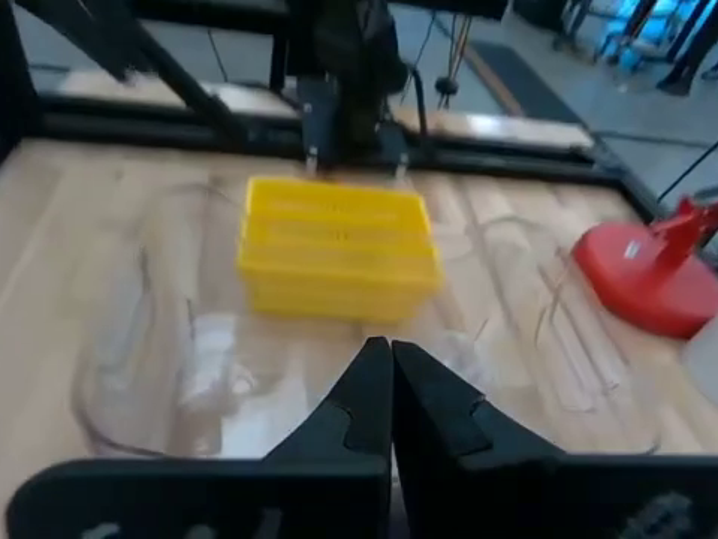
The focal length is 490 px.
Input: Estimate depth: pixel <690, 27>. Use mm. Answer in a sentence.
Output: Pixel <690, 27> lies at roughly 4012 millimetres from the camera.
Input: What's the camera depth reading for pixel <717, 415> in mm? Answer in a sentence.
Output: From the viewpoint of this photo, pixel <717, 415> is 406 millimetres away.
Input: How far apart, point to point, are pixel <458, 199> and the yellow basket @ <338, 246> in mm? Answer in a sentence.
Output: The direct distance between pixel <458, 199> and the yellow basket @ <338, 246> works out to 222 millimetres.
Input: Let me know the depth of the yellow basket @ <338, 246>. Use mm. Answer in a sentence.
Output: From where the picture was taken, the yellow basket @ <338, 246> is about 403 millimetres away.
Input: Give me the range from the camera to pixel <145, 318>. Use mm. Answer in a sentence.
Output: In camera coordinates, pixel <145, 318> has a depth of 367 millimetres.
